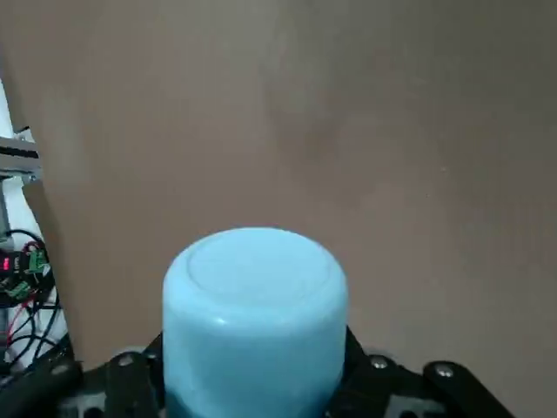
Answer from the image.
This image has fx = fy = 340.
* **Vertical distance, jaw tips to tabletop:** 9.3 inches
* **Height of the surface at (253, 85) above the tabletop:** 0.0 inches
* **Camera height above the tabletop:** 15.0 inches
